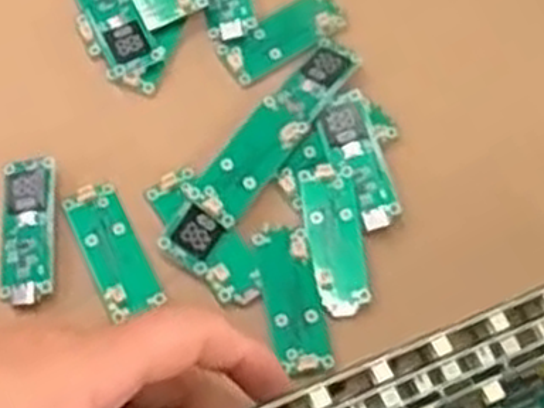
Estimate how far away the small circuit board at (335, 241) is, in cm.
35.5
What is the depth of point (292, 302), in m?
0.342
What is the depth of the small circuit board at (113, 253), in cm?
35.5
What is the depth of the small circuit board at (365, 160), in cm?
36.8
